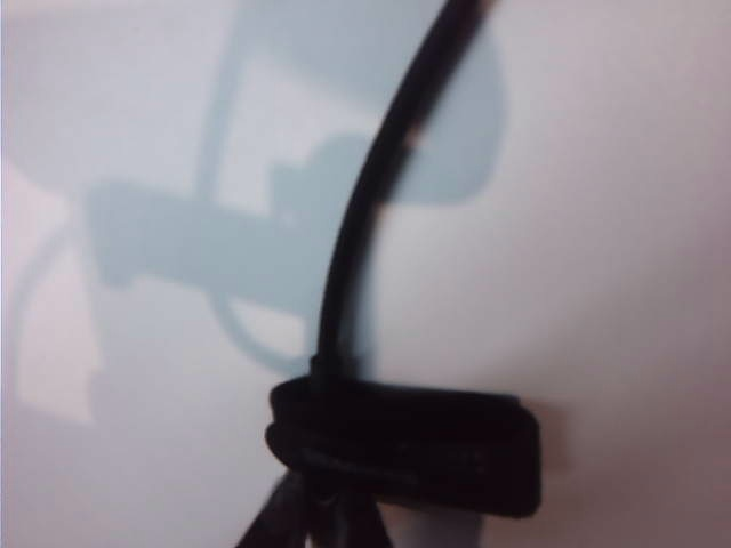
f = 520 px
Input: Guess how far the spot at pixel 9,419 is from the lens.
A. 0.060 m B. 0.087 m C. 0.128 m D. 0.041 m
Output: C.
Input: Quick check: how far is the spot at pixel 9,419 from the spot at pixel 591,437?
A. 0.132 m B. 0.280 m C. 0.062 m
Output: A.
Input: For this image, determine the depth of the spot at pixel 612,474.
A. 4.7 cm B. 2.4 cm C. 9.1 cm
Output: C.
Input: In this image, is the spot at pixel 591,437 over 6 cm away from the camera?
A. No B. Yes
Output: B.
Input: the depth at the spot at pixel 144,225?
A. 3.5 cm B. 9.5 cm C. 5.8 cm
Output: B.
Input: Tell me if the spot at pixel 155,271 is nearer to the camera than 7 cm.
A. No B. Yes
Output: A.
